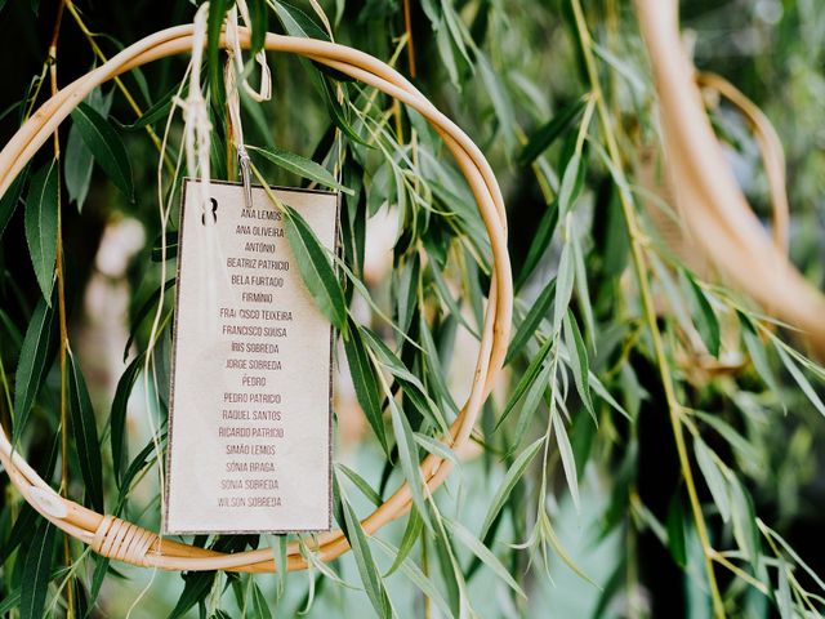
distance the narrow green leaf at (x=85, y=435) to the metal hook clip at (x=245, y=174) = 20.9 cm
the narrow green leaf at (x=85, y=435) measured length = 10.2 cm
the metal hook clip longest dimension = 3.5 cm
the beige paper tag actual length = 19.0 cm
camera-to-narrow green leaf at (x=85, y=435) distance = 76.6 cm
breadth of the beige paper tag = 8.6 cm
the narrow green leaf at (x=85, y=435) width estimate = 1.5 cm
